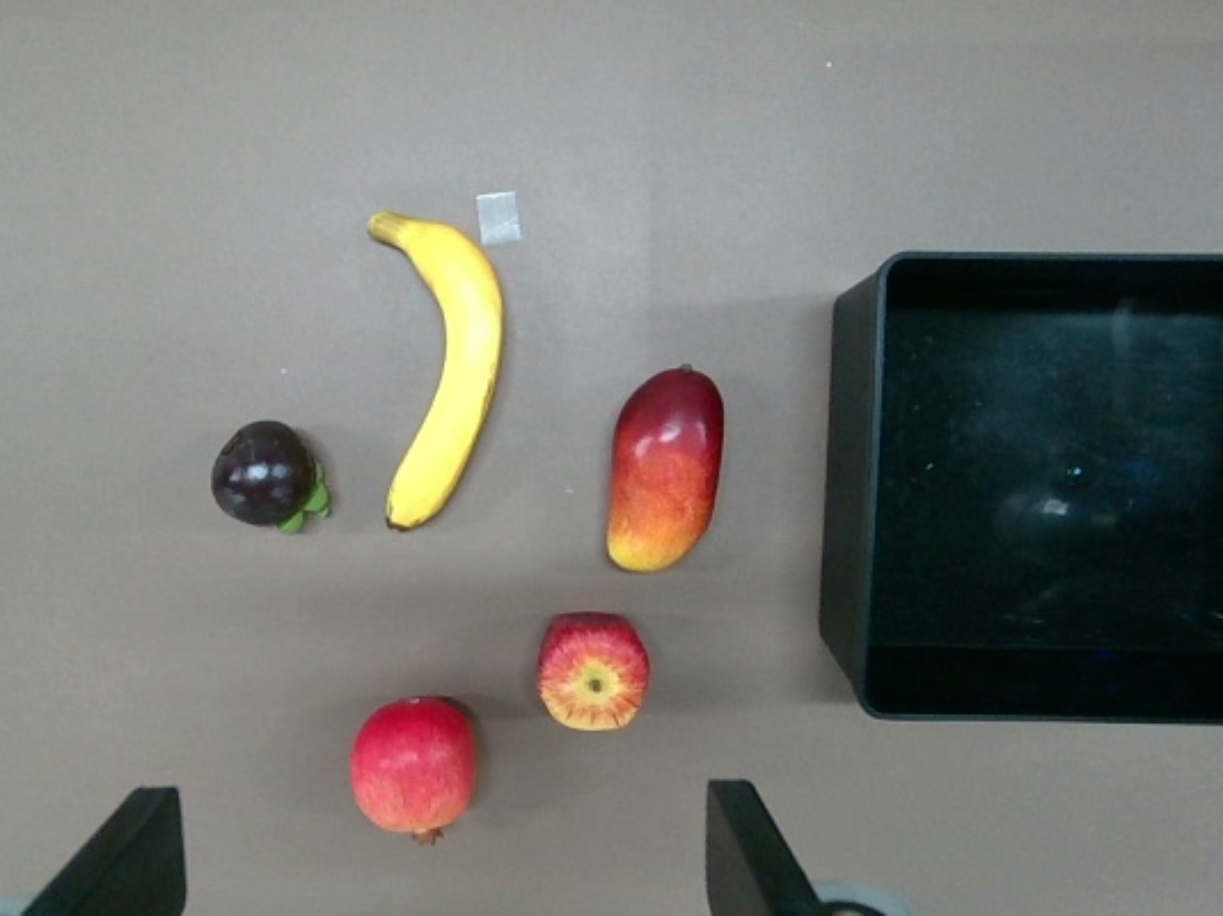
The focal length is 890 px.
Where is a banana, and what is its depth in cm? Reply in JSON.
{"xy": [445, 257], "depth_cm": 51.4}
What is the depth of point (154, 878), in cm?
13.8
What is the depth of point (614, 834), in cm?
57.7
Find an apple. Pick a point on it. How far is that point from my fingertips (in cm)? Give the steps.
Where the fingertips would meet: pixel (450, 803), depth ≈ 16.4 cm
Apple: pixel (594, 653), depth ≈ 50.3 cm
Forward = object depth - fingertip depth = 50.3 - 16.4 = 33.9 cm
Right of the fingertips ≈ 6.0 cm
Down from the fingertips ≈ 4.3 cm
Total distance = √(forward² + right² + down²) = √(33.9² + 6.0² + 4.3²) = 34.7 cm
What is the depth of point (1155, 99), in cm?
51.9
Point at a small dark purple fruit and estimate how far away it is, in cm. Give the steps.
Location: (266, 482)
Opposite edges: (240, 431), (294, 532)
Apparent span = √((294 - 240)² + (532 - 431)²) = 115 px
Real span ≈ 7.1 cm
Depth = focal length × real span / apparent span = 890 × 7.1 / 115 = 54.9 cm
